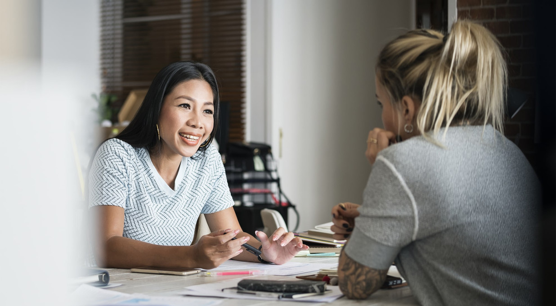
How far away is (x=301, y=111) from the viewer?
4.39 metres

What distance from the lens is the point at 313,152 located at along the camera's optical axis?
173 inches

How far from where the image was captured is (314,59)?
440cm

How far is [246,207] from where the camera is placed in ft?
11.7

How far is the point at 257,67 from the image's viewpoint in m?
4.59

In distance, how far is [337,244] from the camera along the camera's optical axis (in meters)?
1.69

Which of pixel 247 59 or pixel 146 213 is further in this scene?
pixel 247 59

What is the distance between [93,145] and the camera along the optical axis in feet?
15.6

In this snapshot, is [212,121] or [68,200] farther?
[212,121]

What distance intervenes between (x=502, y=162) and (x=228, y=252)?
0.65 metres

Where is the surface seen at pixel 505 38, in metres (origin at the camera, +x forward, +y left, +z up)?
(2.59, -1.16, 0.58)

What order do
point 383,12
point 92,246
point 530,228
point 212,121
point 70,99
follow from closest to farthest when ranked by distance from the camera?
point 70,99 → point 530,228 → point 92,246 → point 212,121 → point 383,12

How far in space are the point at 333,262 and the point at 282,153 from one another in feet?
9.81

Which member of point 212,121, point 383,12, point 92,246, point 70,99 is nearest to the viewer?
point 70,99

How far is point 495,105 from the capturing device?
3.01 ft

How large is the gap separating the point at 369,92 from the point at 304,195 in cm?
105

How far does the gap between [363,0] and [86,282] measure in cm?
383

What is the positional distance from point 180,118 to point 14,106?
1417mm

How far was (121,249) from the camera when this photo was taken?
1341 mm

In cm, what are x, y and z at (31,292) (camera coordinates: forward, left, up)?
(28, 13, -8)

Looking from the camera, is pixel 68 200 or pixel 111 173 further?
pixel 111 173

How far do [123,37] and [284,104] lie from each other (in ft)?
6.36

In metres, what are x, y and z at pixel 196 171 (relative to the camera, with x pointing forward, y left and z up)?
(1.77, 0.28, -0.07)
